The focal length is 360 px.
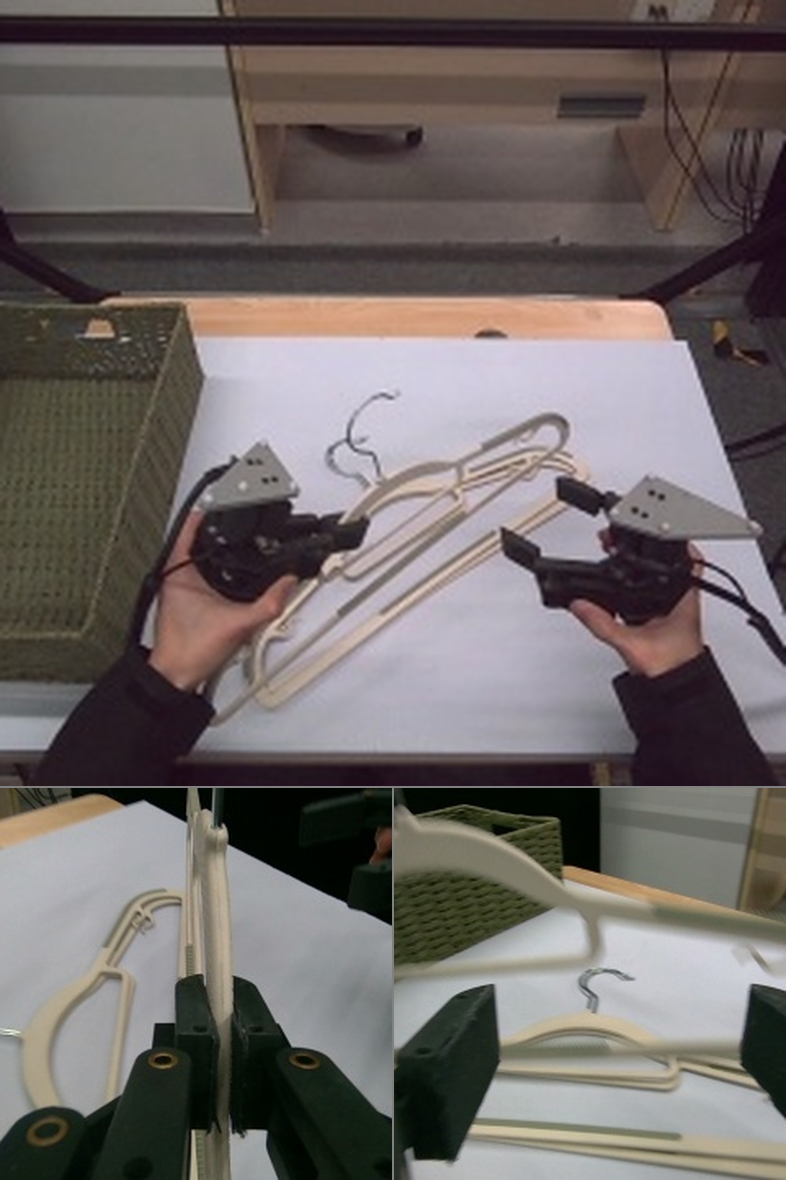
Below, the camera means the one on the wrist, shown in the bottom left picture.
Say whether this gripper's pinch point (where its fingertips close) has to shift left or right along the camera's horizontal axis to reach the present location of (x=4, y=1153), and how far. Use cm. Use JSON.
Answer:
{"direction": "left", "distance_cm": 3.1}

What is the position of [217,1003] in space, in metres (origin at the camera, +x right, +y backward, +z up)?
(0.005, -0.091, -0.005)

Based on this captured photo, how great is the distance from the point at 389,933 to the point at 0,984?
43.8 cm

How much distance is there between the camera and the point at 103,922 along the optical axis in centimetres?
36.2

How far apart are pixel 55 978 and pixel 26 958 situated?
3.5 cm

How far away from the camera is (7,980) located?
0.29m

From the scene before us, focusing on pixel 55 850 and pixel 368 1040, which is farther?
pixel 55 850

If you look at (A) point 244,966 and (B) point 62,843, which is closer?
(A) point 244,966

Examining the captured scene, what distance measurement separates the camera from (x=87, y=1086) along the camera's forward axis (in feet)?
0.81

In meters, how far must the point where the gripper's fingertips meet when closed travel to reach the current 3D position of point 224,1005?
0.02

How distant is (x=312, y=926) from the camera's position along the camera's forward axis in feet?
1.41

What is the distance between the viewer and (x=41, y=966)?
30.8 centimetres

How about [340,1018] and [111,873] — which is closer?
[340,1018]

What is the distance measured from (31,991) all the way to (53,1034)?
0.05m

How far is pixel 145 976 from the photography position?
0.33 meters

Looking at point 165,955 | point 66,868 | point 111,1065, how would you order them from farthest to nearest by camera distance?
point 66,868 → point 165,955 → point 111,1065

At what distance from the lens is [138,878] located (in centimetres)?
42.5

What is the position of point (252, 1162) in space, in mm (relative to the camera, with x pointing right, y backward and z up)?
(37, -236, -118)

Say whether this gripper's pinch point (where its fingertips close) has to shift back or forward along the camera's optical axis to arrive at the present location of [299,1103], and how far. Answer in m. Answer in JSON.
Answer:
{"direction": "back", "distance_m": 0.052}

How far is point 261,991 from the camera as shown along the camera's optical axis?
343 millimetres

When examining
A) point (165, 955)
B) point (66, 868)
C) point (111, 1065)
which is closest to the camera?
point (111, 1065)

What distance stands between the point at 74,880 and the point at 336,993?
0.31 m

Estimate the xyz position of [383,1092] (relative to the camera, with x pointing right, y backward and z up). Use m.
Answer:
(0.150, -0.293, -0.088)

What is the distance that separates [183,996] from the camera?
9.7 cm

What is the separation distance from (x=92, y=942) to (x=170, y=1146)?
31.3 centimetres

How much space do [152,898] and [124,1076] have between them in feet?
0.71

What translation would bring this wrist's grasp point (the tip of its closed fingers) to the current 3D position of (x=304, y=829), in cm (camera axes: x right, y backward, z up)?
(6.8, -12.1, 10.8)
